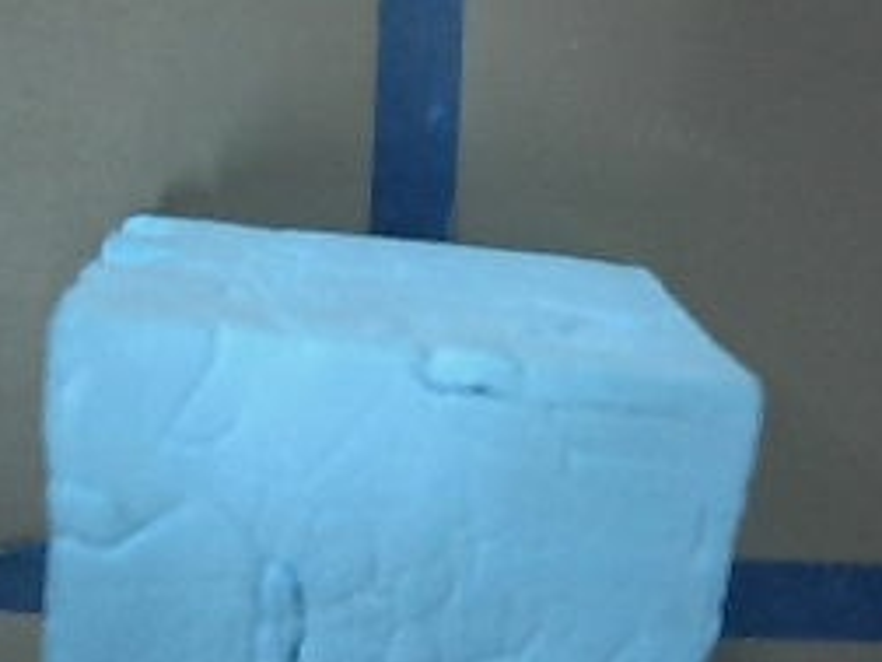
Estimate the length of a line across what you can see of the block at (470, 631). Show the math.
Physical size ≈ 5.5 cm
Edges: (47, 605), (711, 646)
Apparent size = √((711 − 47)² + (646 − 605)²) = 665 px
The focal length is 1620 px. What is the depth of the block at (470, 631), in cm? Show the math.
Depth = focal length × physical size ÷ apparent size = 1620 × 5.5 ÷ 665 = 13.4 cm
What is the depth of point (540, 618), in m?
0.134
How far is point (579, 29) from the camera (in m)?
0.187
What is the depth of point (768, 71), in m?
0.188
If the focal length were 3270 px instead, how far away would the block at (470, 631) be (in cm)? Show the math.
Depth = focal length × physical size ÷ apparent size = 3270 × 5.5 ÷ 665 = 27.0 cm
